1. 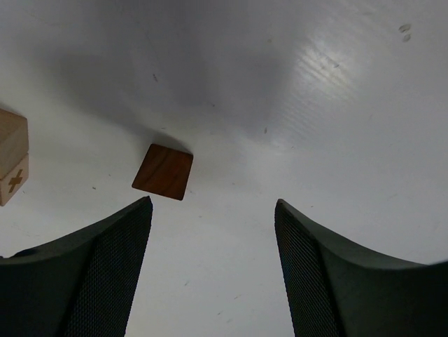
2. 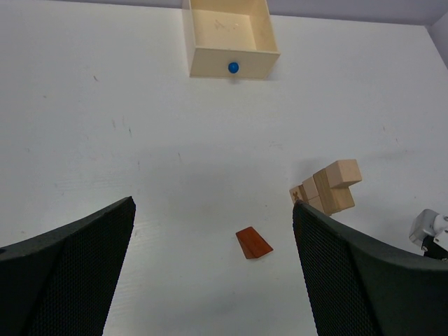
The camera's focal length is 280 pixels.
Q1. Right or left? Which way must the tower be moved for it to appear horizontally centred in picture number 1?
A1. Right

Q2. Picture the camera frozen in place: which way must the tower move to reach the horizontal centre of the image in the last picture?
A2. Left

